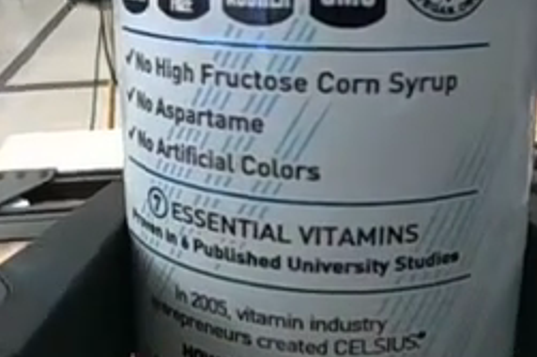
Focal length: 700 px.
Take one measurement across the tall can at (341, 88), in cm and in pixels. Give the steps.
Real span ≈ 4.8 cm
Opposite edges: (120, 88), (535, 88)
Span in pixels = 535 − 120 = 415 px
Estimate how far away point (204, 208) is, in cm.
7.6
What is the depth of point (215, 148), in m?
0.074
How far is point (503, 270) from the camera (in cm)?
8.1
